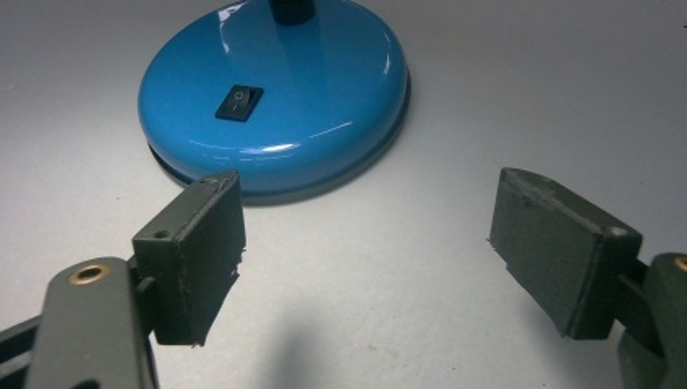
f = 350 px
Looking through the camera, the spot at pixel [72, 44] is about twenty-five centimetres away.
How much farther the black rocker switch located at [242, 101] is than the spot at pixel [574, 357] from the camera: four centimetres.
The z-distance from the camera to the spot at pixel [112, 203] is sixteen centimetres.
